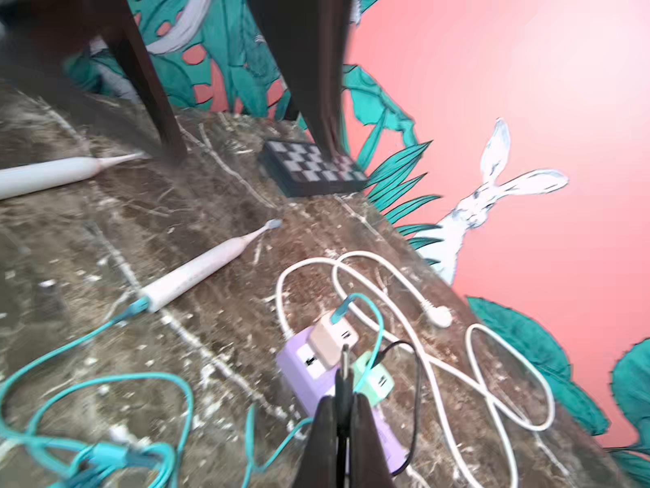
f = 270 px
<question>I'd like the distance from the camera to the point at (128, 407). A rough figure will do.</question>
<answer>about 0.22 metres</answer>
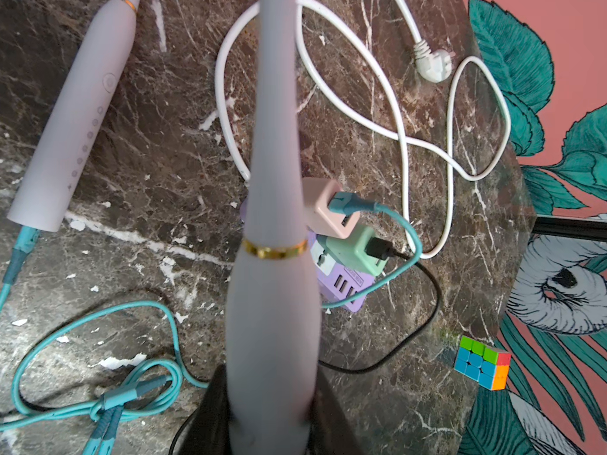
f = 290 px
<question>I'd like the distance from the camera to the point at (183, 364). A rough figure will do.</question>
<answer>about 0.23 metres</answer>
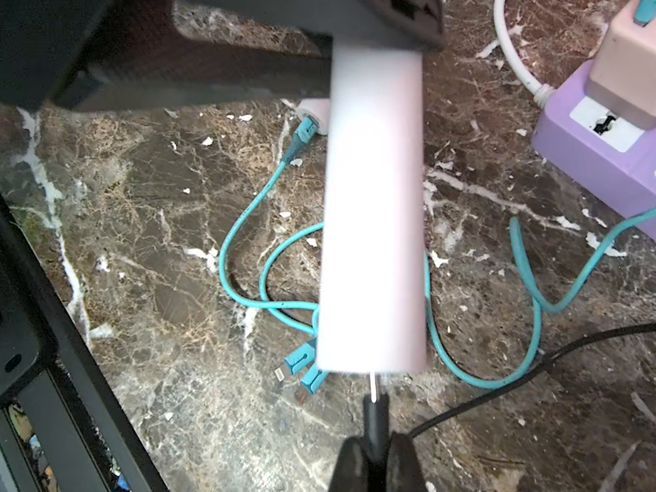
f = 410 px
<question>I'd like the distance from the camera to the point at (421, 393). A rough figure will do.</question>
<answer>about 0.21 metres</answer>
